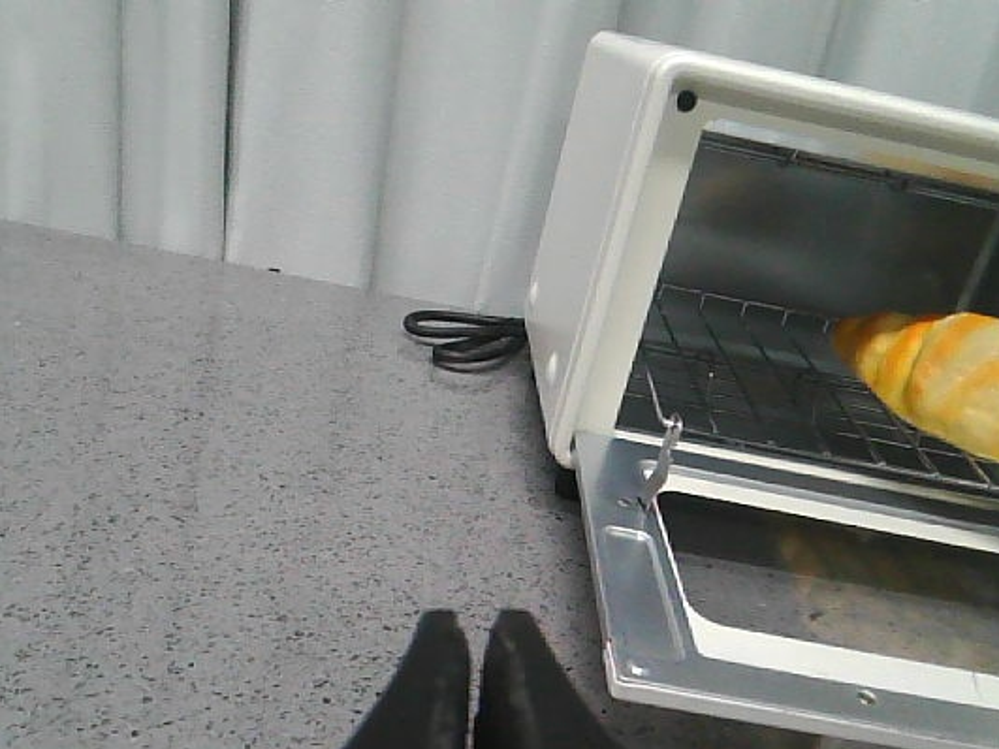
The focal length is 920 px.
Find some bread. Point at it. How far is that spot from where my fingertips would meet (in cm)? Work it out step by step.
Where the fingertips would meet: pixel (477, 677), depth ≈ 11.6 cm
Bread: pixel (966, 377), depth ≈ 39.2 cm
Forward = object depth − fingertip depth = 39.2 − 11.6 = 27.6 cm
Right of the fingertips ≈ 20.4 cm
Down from the fingertips ≈ -4.8 cm
Distance = √(forward² + right² + down²) = √(27.6² + 20.4² + (-4.8)²) = 34.7 cm
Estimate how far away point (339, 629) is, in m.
0.326
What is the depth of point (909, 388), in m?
0.403
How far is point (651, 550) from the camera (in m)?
0.344
